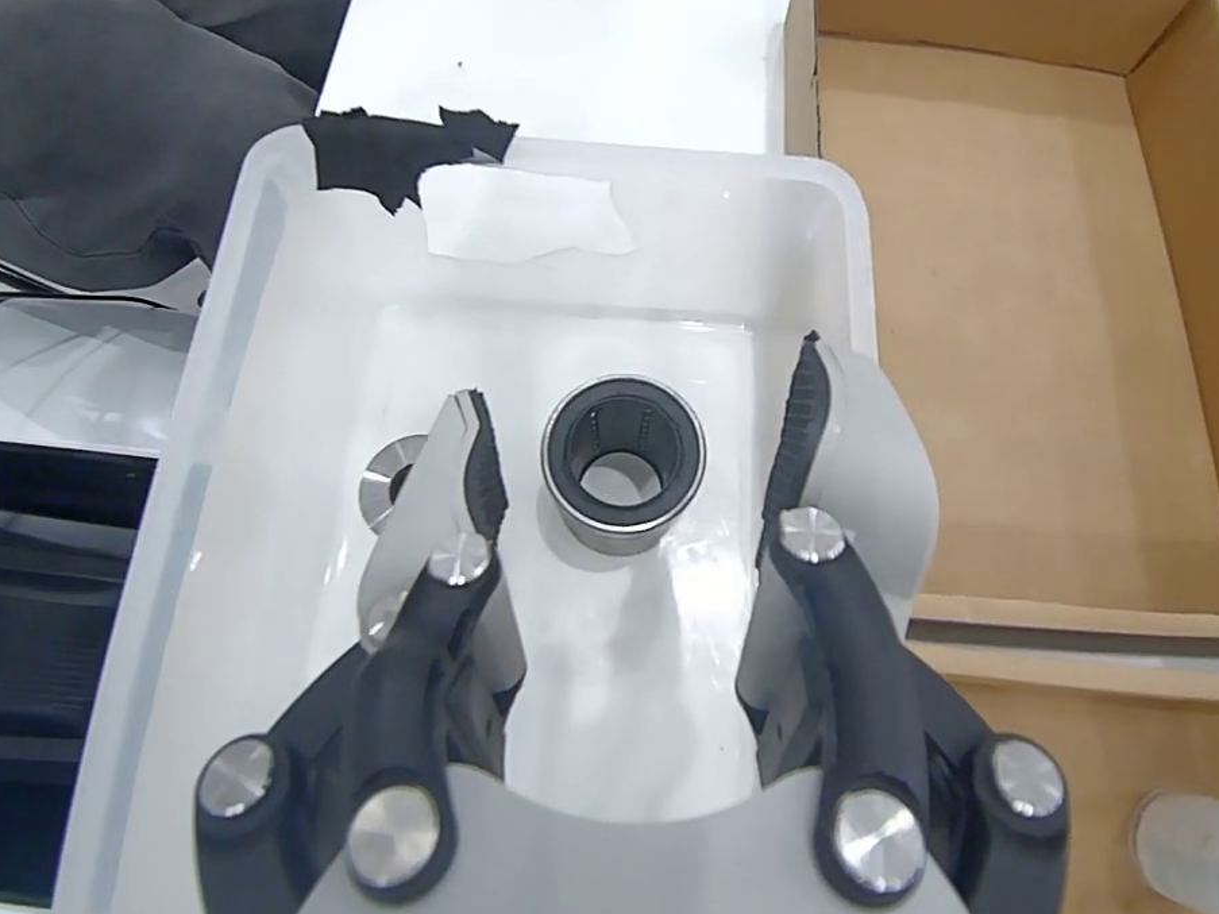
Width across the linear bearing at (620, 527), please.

about 5.0 centimetres

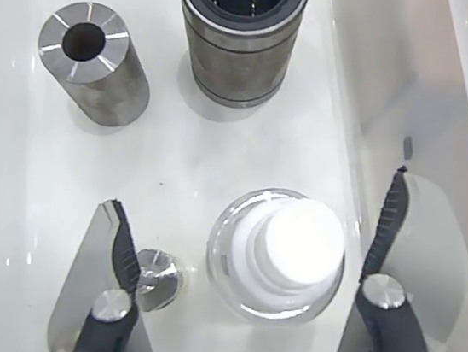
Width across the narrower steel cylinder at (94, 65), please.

about 3.6 centimetres

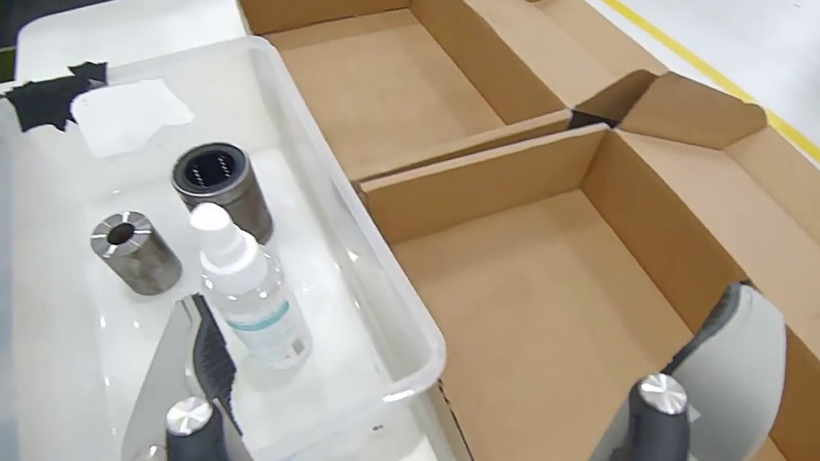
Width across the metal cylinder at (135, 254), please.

about 3.8 centimetres

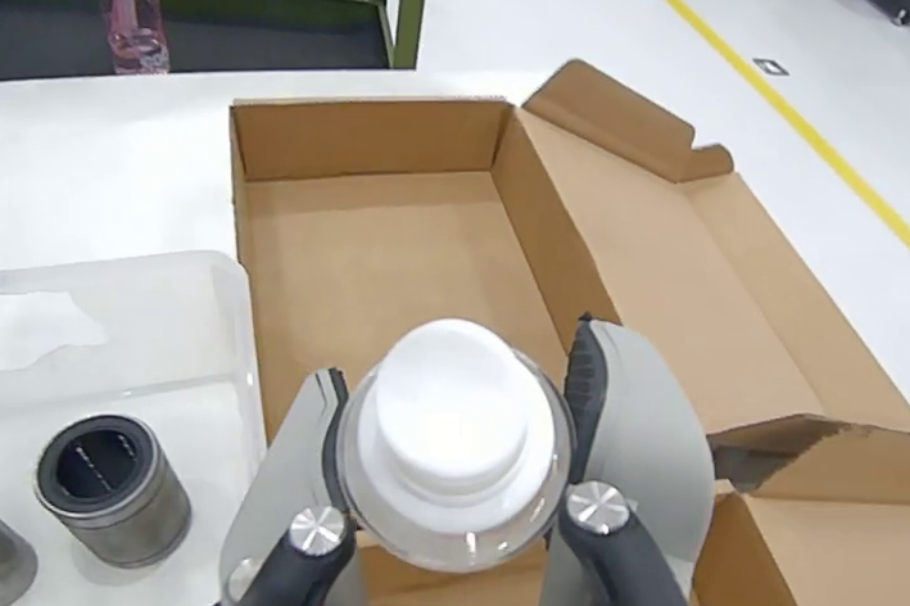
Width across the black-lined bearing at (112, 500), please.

about 5.0 centimetres

